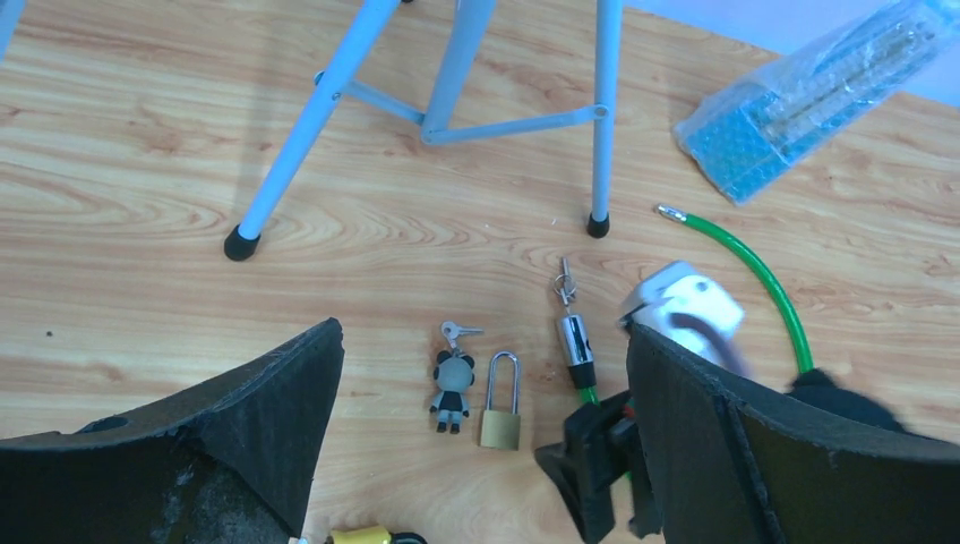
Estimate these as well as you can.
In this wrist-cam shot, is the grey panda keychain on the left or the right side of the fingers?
Left
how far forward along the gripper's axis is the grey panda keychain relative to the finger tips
About 9.7 centimeters
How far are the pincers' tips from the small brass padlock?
About 22.8 centimeters
